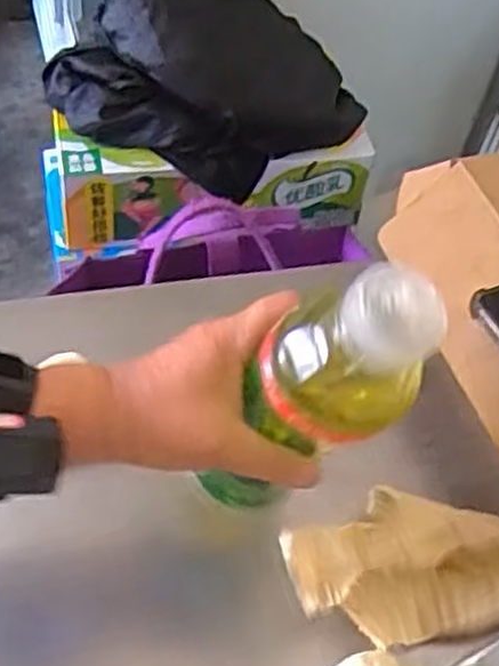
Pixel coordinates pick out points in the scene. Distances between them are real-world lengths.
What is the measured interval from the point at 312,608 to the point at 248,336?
16.9 centimetres

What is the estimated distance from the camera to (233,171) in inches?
36.65

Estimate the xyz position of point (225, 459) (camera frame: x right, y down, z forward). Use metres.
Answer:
(-0.012, 0.060, 0.411)

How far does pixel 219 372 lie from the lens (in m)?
0.408

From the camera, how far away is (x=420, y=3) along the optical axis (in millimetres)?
1133

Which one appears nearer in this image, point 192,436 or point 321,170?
point 192,436

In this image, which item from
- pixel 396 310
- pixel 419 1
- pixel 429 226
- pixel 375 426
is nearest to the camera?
pixel 396 310

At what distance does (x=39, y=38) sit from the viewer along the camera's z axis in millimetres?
2174

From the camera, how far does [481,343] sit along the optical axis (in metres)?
0.564

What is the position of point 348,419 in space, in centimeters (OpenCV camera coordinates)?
(4.3, 3.8, 37.9)

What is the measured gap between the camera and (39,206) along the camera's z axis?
1.847 meters

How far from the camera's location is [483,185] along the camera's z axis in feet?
2.051

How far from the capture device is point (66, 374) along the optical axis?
406 millimetres

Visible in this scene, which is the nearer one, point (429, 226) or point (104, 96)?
point (429, 226)

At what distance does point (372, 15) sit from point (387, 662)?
0.901 m

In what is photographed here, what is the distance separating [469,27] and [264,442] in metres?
0.958

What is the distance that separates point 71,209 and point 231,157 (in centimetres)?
18.5

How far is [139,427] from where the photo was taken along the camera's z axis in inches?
16.03

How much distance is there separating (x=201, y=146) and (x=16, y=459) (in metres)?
0.610

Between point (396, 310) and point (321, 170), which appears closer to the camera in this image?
point (396, 310)

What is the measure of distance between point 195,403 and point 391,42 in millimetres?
919

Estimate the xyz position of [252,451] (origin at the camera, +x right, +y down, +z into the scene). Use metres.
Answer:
(0.001, 0.057, 0.413)

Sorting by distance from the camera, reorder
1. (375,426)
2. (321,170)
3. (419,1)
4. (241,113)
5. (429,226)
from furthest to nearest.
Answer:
(419,1) → (321,170) → (241,113) → (429,226) → (375,426)
